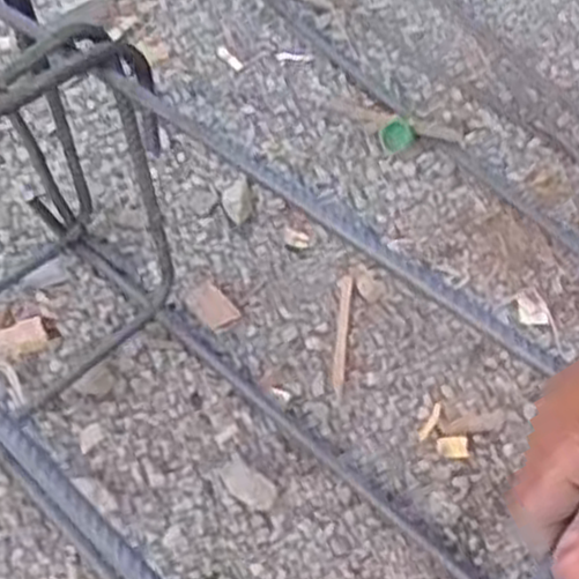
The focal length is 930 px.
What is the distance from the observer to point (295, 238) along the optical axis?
0.81 metres

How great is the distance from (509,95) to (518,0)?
0.536 ft

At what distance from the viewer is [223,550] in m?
0.64

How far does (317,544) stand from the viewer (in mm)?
636

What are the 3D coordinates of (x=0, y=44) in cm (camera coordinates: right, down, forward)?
(-28.6, -24.3, 95.3)

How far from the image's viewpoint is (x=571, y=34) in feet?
3.14

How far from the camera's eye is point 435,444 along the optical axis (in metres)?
0.68

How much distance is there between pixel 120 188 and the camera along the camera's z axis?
0.85 m

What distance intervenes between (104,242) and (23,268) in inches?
2.77

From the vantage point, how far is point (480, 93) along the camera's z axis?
906 mm

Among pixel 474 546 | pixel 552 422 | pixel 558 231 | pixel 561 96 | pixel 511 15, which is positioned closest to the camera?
pixel 552 422

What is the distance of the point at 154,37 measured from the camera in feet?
3.25

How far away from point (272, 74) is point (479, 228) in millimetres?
285

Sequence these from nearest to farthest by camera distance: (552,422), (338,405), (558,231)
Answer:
(552,422), (338,405), (558,231)

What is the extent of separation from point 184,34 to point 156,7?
54 mm

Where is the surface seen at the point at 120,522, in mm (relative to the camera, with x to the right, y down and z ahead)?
(-119, 166, 656)

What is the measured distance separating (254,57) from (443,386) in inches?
17.19

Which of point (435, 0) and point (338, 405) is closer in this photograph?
point (338, 405)

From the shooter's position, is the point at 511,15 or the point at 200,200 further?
the point at 511,15

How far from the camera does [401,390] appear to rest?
2.322 feet

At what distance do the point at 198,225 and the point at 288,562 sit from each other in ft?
1.06

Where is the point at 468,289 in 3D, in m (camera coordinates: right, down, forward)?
(0.149, 0.000, 0.761)

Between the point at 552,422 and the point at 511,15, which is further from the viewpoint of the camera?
the point at 511,15
